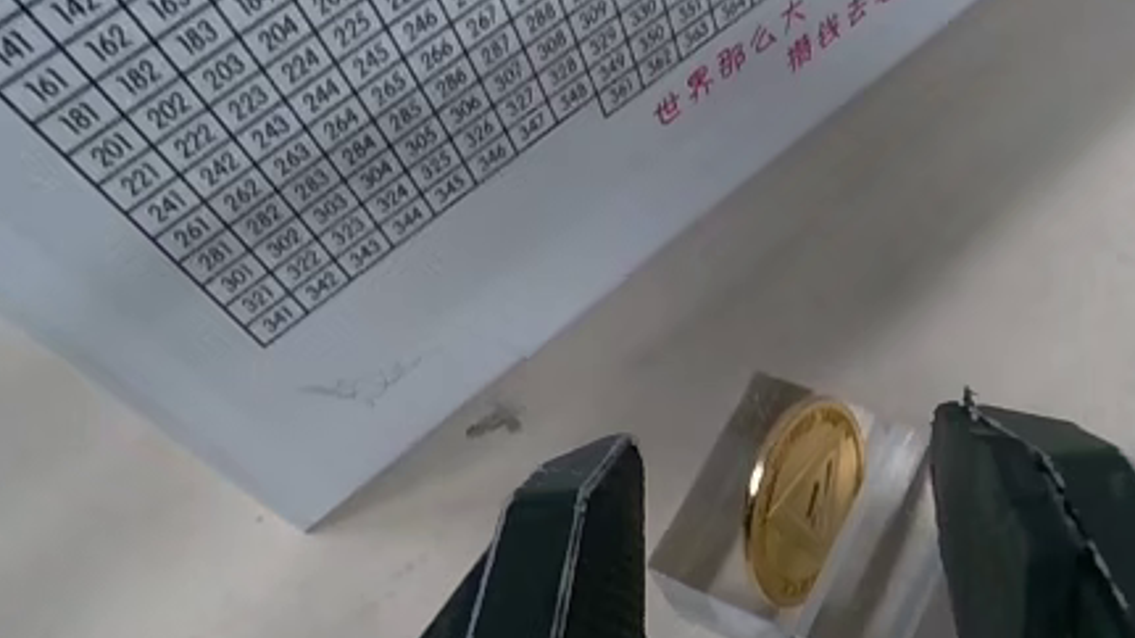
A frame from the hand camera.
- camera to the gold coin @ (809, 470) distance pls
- 11.2 cm
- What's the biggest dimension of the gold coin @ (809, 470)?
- 2.2 cm
